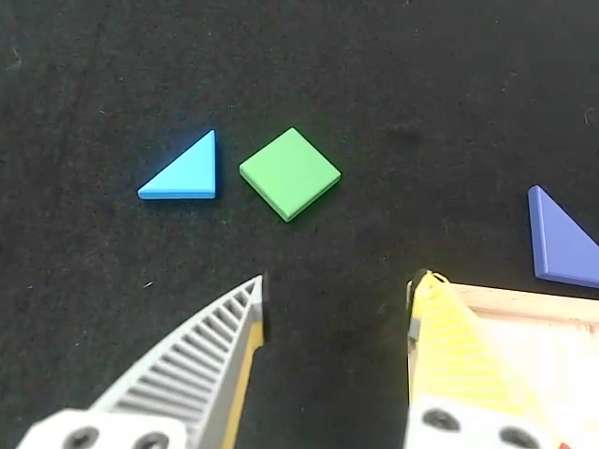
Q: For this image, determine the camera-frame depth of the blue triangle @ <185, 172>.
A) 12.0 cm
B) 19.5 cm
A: B) 19.5 cm
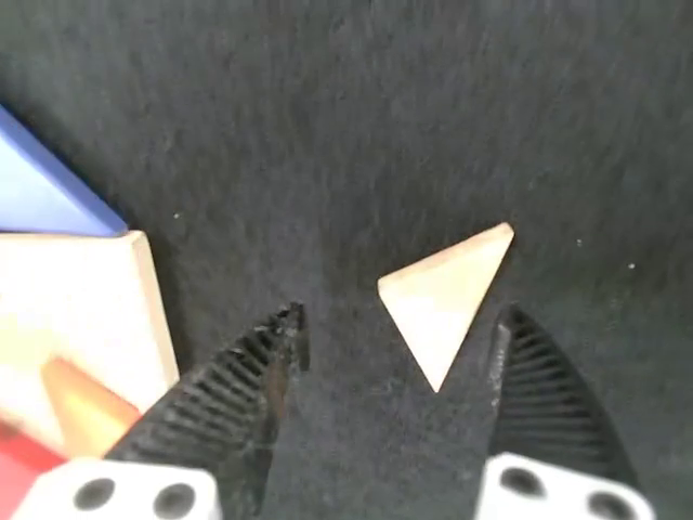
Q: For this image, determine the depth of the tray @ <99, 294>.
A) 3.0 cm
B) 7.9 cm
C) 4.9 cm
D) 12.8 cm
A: D) 12.8 cm
